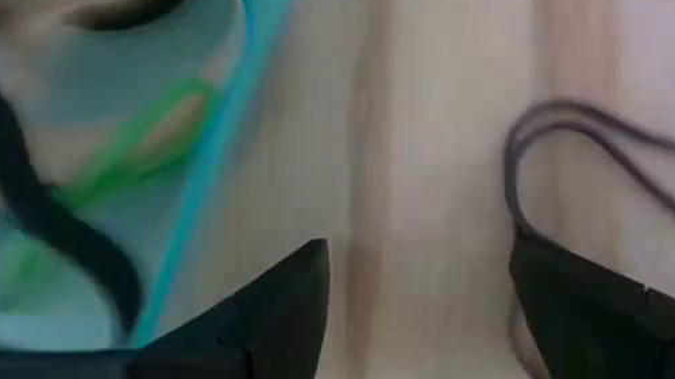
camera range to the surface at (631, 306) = 6.4 cm
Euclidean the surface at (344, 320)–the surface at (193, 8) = 9.4 cm
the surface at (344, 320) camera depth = 11.2 cm
